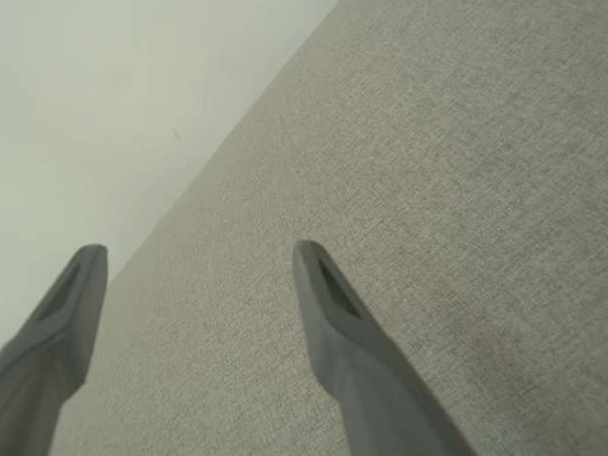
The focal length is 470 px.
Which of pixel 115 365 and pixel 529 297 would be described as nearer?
pixel 529 297

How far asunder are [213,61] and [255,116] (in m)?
0.210

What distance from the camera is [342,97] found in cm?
29.6

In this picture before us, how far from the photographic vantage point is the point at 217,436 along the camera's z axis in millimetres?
221

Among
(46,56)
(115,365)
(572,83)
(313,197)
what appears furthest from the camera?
(46,56)

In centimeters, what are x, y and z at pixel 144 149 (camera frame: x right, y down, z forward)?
(-21.2, -10.7, 59.9)

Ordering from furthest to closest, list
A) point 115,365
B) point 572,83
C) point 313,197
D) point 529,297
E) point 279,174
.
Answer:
point 115,365, point 279,174, point 313,197, point 572,83, point 529,297

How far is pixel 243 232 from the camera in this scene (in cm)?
29.9

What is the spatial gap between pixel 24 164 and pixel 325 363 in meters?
0.618

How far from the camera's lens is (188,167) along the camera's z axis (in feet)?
2.055

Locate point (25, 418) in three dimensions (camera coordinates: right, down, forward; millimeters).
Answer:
(-43, 30, 64)

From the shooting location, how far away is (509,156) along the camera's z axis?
0.190 meters

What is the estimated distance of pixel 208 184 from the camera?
398mm

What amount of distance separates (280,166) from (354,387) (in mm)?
243

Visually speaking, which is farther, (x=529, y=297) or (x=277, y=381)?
(x=277, y=381)

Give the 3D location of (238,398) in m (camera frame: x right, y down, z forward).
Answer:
(-0.032, 0.084, 0.224)

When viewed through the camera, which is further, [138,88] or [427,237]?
[138,88]

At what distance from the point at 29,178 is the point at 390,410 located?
643 mm

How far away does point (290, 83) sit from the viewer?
376 millimetres

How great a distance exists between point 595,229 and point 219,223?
23.0 centimetres

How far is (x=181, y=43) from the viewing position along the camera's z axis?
544 mm

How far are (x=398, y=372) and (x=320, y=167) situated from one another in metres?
0.203

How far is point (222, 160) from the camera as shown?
404 millimetres
